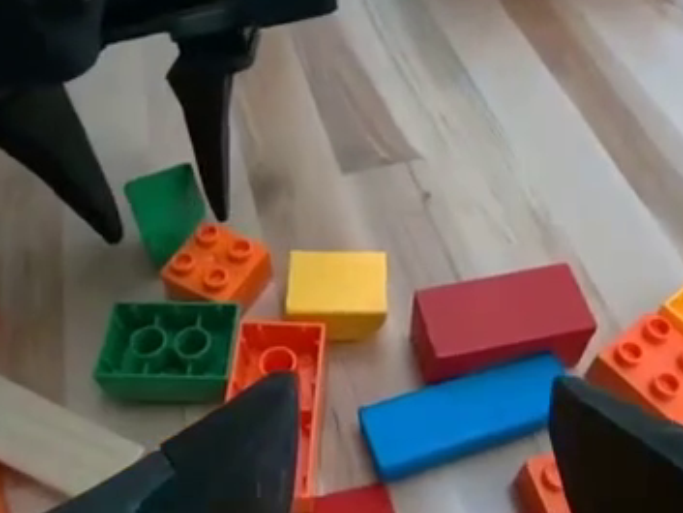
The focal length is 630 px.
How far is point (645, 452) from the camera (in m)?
0.076
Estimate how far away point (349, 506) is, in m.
0.207
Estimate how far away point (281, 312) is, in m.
0.258
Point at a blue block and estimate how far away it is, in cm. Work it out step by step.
Pixel: (465, 415)
Endpoints: (456, 380), (480, 450)
Span in pixels = √((480 - 456)² + (450 - 380)²) = 74 px
True span ≈ 2.5 cm
Depth = focal length · true span / span in pixels = 630 · 2.5 / 74 = 21.3 cm
